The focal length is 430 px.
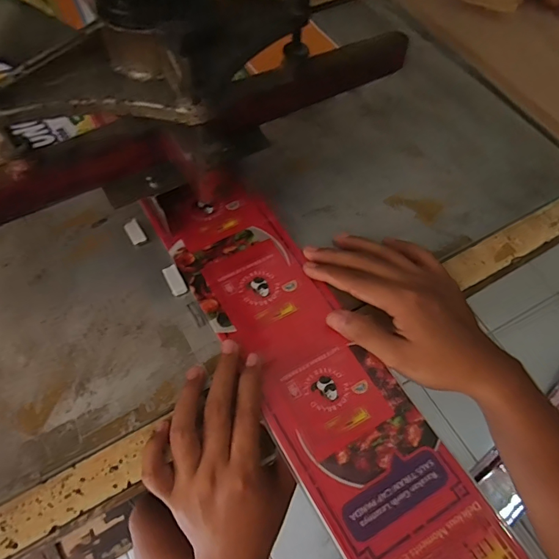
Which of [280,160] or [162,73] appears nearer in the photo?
[162,73]

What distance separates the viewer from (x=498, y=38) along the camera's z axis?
1.904 ft

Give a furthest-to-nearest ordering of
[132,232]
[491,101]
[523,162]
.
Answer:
1. [491,101]
2. [523,162]
3. [132,232]

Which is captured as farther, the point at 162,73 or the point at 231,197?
the point at 231,197

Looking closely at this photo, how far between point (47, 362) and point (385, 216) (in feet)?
1.06

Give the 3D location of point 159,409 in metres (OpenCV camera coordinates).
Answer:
(-0.092, 0.101, 0.329)

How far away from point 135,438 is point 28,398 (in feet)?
0.30

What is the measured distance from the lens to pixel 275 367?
341 millimetres

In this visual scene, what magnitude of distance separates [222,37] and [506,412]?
34.9 centimetres

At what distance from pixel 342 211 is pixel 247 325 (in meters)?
0.15

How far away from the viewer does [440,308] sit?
0.34 metres

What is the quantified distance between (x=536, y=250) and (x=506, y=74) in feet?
0.87

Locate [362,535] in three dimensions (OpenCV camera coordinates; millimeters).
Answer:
(56, 173, 276)

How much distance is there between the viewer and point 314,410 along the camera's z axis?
12.73 inches

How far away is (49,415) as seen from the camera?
1.065 feet

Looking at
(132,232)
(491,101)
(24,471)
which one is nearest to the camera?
(24,471)

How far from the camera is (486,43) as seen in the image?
22.86 inches

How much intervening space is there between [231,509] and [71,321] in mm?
202

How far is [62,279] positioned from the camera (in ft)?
1.28

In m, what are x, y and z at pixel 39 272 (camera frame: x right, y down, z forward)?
(-0.213, -0.005, 0.396)

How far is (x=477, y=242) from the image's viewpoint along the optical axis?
417mm

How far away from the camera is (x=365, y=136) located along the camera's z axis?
50.2 centimetres

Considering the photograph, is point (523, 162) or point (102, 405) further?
point (523, 162)
